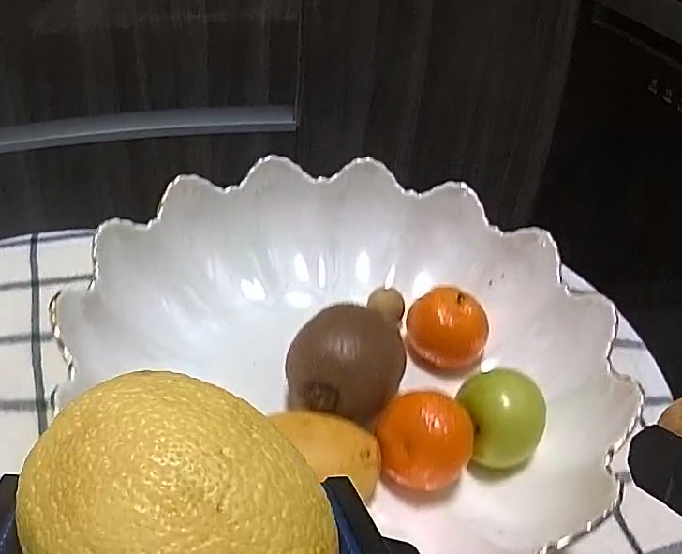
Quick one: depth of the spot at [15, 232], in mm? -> About 747 millimeters
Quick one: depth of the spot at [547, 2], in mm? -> About 751 millimeters
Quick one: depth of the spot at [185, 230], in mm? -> About 332 millimeters
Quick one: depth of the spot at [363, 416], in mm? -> About 263 millimeters
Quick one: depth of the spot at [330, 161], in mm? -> About 826 millimeters
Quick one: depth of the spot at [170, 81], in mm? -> About 691 millimeters
